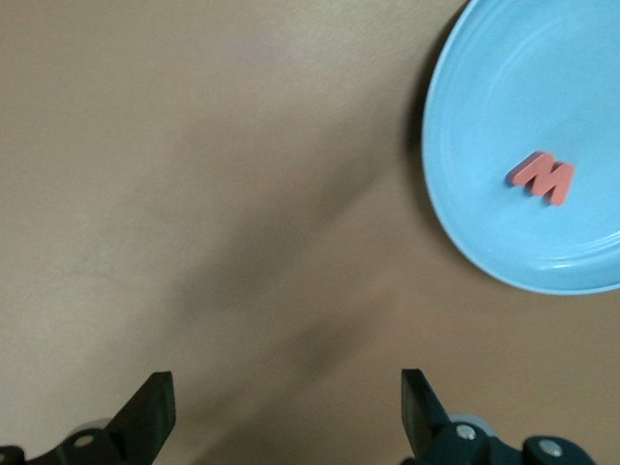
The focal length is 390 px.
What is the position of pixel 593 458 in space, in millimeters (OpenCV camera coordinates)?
(231, 184, 307)

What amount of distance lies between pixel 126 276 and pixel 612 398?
36.6 centimetres

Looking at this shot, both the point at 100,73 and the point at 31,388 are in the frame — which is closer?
the point at 100,73

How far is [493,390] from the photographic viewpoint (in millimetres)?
285

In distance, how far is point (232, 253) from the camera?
248 mm

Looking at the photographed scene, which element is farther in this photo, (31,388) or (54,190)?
(31,388)

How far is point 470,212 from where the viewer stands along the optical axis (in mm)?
229

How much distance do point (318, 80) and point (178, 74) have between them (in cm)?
7.7

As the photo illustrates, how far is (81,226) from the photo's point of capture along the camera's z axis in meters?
0.242

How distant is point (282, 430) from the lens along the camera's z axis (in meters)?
0.297

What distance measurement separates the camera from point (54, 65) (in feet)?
0.694

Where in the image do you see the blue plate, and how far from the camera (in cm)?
[511, 85], 21.1 cm

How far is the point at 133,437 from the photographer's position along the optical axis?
0.379 feet

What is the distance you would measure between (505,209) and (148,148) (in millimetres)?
217

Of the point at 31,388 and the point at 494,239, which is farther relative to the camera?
the point at 31,388

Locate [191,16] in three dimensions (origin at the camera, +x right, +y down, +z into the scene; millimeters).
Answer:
(-62, -114, 204)

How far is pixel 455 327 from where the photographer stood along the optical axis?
266 millimetres

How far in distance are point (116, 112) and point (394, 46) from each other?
16.0 cm
